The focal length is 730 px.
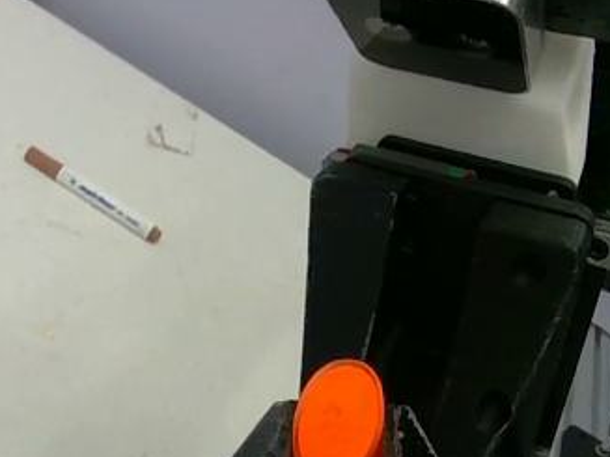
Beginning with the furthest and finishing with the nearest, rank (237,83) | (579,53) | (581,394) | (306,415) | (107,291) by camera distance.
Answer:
(237,83) > (581,394) > (107,291) > (579,53) > (306,415)

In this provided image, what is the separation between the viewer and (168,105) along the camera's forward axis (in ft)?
2.52

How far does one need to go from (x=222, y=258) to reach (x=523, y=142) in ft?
1.54

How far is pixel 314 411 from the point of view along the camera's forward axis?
0.12 metres

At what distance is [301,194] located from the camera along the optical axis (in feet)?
2.44

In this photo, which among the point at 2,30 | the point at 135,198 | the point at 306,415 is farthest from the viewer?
the point at 2,30

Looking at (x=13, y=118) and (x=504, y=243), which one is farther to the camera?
(x=13, y=118)

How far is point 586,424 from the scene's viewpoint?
64.3cm

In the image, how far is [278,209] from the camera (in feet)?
2.31

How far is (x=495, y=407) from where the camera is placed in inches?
6.24

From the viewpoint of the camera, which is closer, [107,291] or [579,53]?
[579,53]

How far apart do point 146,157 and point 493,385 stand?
0.56m

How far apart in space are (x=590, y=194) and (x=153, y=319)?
0.36m

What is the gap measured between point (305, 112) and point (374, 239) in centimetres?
65.7

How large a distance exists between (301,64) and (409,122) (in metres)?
0.63

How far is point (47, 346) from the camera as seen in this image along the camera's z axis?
1.559 ft

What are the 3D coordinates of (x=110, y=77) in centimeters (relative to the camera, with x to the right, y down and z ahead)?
(-18.8, -14.7, 75.9)

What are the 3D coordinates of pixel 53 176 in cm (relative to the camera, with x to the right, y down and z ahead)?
(-19.6, -4.0, 60.5)

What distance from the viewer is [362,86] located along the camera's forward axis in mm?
177

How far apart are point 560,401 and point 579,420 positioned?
50.5cm

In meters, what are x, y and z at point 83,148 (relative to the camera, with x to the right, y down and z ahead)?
(-0.186, -0.067, 0.651)

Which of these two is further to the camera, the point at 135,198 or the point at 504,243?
the point at 135,198

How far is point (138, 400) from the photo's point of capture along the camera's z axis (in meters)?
0.47
